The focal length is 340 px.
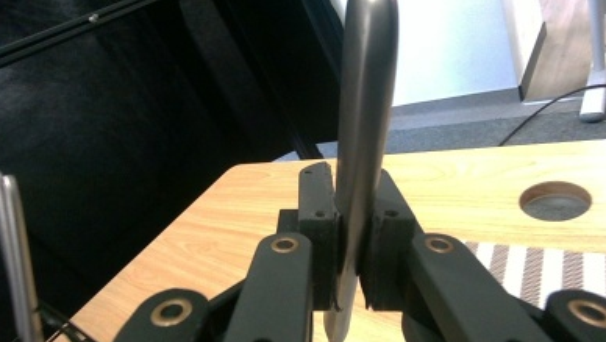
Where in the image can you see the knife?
(364, 125)

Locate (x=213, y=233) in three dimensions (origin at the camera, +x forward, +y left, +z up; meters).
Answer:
(0.503, 0.132, -0.092)

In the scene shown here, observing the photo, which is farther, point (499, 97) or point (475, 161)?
point (499, 97)

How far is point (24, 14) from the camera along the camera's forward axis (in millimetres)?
1021

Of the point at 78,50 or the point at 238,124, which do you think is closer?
the point at 78,50

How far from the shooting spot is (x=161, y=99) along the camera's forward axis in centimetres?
129.5

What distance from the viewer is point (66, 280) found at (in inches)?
42.75

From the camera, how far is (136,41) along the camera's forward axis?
1.23 meters

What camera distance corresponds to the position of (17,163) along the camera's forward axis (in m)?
1.01

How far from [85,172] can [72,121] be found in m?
0.17

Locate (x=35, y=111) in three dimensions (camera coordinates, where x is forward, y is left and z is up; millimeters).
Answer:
(1032, 806, 179)

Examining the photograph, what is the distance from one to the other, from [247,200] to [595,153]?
0.43m

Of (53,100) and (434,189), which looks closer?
(434,189)

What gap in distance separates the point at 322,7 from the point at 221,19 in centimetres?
49.3

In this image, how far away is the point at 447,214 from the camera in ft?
1.04

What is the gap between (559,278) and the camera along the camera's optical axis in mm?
222

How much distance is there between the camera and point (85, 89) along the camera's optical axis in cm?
112.0

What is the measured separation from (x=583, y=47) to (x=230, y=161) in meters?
1.79
